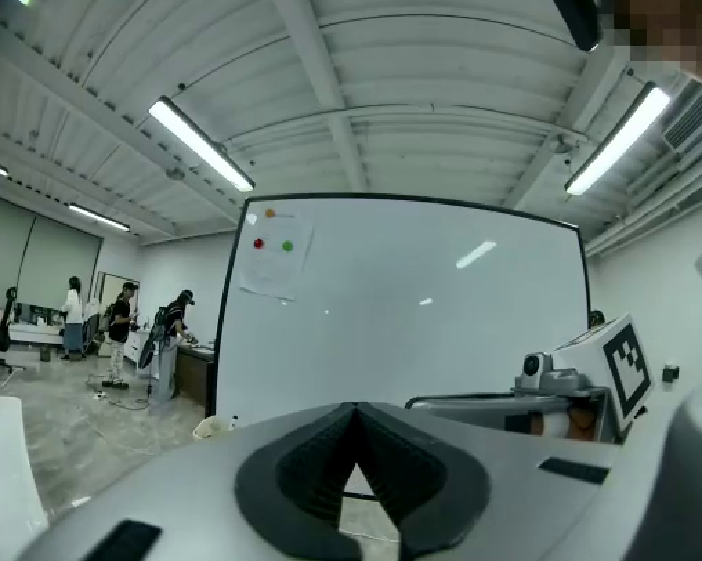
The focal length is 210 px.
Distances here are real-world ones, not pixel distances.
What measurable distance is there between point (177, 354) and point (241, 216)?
3.012 meters

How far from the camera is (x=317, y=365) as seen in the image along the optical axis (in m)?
0.539

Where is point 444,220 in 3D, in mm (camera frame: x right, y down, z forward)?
(285, -189, 606)

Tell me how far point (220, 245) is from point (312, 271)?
3502 millimetres

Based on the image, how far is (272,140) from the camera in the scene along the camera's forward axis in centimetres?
179.3

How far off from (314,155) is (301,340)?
205.6cm

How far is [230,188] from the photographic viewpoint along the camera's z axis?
8.348 feet

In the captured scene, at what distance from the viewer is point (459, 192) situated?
225.1 cm

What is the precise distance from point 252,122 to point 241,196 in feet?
4.549

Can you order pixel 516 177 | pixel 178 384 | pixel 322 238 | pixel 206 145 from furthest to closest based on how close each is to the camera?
pixel 178 384 → pixel 516 177 → pixel 206 145 → pixel 322 238

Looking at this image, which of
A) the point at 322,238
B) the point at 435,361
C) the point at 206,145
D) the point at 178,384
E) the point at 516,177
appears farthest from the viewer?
the point at 178,384

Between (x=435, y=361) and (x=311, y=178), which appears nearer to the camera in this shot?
(x=435, y=361)

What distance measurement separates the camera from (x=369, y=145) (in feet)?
5.974

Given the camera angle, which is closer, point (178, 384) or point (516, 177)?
point (516, 177)

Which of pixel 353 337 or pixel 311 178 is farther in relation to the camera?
pixel 311 178

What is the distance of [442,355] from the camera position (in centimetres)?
50.6

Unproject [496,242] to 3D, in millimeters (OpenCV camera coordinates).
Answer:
(449, -126, 569)

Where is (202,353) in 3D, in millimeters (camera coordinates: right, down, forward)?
(-2002, 934, 2350)

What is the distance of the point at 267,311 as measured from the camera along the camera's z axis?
0.593 metres

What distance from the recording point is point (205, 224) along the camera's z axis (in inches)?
135.31

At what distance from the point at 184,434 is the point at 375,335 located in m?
2.649

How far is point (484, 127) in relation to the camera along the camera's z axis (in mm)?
1387

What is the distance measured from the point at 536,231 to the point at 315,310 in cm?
77.1
